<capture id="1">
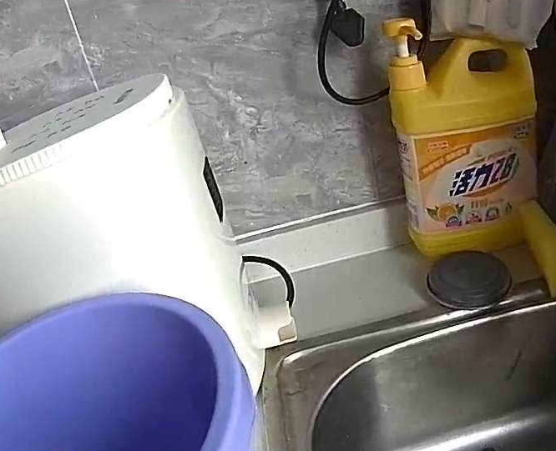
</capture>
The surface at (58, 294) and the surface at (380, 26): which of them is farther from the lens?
the surface at (380, 26)
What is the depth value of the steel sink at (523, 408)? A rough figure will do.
472 mm
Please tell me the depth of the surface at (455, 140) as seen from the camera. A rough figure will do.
443 mm
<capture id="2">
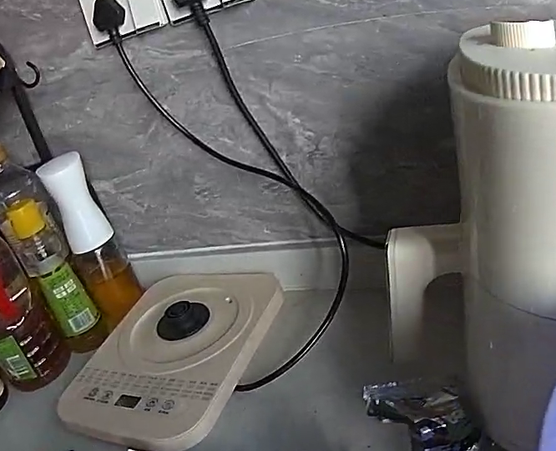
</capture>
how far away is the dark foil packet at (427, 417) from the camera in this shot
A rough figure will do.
302 mm
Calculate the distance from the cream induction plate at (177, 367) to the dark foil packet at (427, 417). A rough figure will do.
233 mm
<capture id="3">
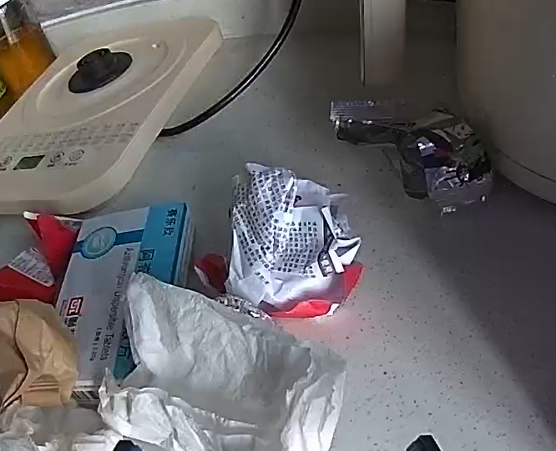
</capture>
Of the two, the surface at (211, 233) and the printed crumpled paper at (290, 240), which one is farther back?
the surface at (211, 233)
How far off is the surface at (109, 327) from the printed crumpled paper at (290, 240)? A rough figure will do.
93 mm
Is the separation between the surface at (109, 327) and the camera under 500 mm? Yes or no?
yes
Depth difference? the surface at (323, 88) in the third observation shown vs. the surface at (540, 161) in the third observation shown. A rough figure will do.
133 mm
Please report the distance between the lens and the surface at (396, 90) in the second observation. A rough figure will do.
430 mm
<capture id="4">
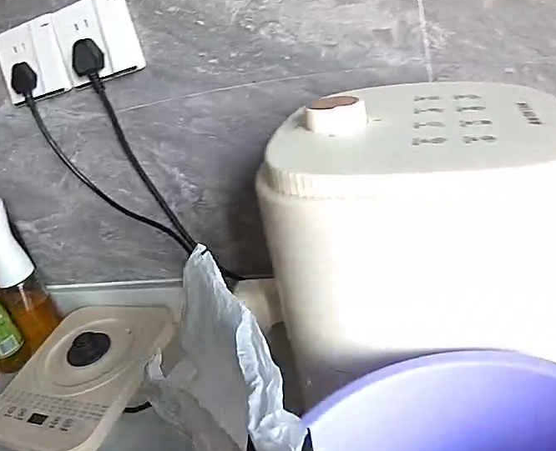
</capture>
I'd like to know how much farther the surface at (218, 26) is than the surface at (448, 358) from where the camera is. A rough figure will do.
203 mm
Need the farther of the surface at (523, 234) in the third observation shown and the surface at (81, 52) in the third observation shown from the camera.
the surface at (81, 52) in the third observation shown
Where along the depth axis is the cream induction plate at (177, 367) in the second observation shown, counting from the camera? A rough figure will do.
441 mm
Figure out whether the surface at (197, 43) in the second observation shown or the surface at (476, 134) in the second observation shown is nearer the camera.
the surface at (476, 134) in the second observation shown
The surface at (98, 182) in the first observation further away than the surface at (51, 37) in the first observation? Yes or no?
no
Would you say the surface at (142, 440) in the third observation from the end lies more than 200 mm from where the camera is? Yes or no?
yes
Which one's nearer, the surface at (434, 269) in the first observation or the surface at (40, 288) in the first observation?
the surface at (40, 288) in the first observation
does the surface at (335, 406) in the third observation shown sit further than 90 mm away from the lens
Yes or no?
yes
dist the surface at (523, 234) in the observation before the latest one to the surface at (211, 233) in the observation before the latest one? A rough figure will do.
166 mm
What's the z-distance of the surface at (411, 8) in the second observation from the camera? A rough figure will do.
390 mm
